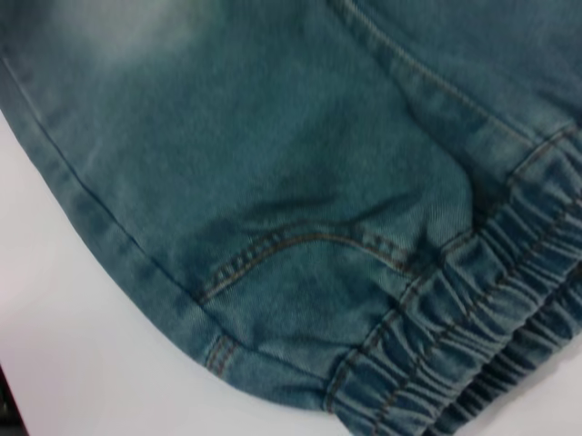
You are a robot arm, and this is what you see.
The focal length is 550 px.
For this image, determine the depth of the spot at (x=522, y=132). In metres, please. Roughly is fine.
0.26 m
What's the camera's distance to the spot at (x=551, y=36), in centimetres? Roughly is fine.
27 cm
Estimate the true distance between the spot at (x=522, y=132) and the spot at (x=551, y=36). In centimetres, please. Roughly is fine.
5 cm
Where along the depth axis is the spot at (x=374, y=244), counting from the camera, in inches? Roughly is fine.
10 in
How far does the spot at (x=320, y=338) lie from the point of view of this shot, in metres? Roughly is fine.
0.26 m
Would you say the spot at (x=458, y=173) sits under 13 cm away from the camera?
no
